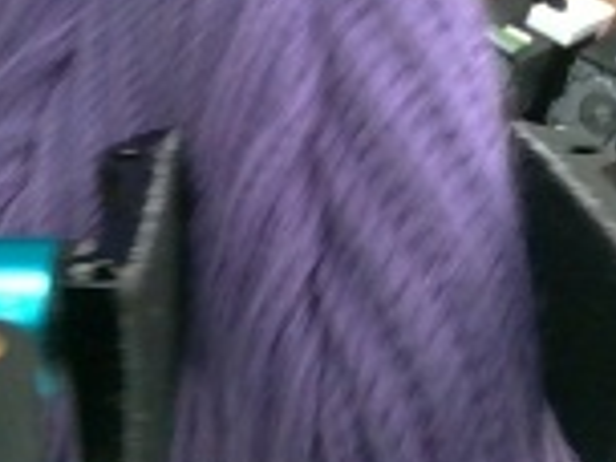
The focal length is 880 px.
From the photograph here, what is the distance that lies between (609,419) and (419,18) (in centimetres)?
5.8

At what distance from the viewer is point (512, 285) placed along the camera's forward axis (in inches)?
3.80

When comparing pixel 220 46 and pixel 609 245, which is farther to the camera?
pixel 220 46

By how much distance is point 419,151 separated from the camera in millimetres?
99

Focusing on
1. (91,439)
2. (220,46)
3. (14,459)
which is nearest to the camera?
(14,459)

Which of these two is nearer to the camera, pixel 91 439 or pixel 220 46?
pixel 91 439

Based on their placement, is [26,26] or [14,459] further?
[26,26]

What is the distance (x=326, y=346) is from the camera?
0.351 ft

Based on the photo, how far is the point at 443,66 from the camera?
107 millimetres

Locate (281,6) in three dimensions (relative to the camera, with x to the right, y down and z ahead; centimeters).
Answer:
(-0.4, -2.9, 11.3)

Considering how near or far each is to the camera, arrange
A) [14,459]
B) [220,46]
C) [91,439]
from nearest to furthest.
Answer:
[14,459] → [91,439] → [220,46]

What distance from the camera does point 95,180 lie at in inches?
3.75

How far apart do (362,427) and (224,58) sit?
0.152 ft

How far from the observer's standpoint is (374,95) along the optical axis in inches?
4.50

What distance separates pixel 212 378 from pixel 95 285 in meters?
0.022

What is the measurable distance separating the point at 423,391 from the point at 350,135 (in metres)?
0.037

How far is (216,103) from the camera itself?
96mm

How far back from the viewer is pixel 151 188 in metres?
0.087

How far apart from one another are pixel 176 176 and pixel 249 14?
31mm

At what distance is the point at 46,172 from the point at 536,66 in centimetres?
150.8

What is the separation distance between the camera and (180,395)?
9.5 cm

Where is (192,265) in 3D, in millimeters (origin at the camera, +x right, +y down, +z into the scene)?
(-13, 4, 95)

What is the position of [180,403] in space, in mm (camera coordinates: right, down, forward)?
(-14, 18, 95)
